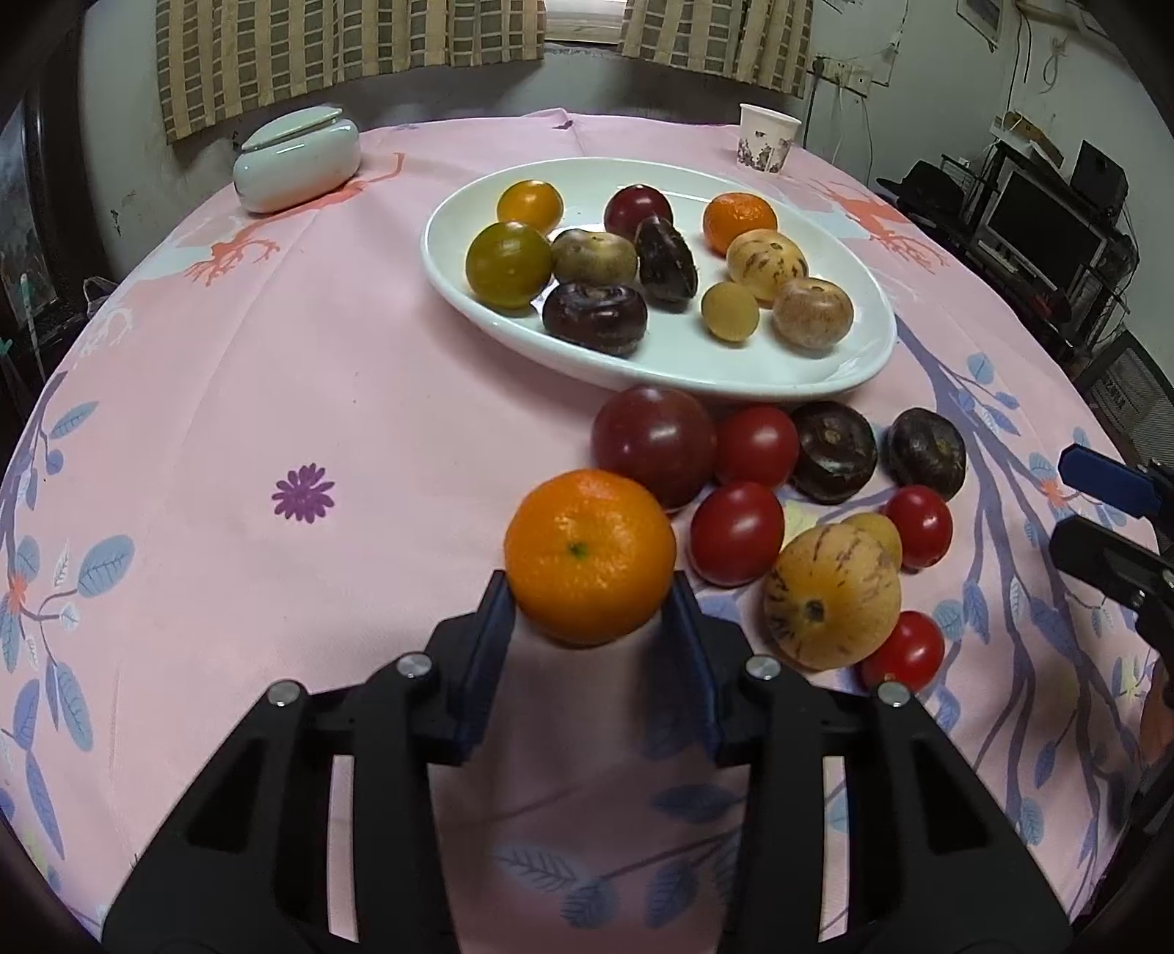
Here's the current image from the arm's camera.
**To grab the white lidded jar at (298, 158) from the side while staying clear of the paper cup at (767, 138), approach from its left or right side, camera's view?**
Left

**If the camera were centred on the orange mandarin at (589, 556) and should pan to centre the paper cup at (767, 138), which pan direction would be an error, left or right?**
Left

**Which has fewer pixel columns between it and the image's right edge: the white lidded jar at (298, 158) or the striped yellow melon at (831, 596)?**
The striped yellow melon

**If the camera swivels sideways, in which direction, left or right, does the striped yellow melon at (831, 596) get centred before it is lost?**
Right

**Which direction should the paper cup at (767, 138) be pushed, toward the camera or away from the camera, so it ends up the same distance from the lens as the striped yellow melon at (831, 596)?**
Toward the camera

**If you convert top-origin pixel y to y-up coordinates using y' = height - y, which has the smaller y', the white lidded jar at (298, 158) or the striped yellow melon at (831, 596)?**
The striped yellow melon

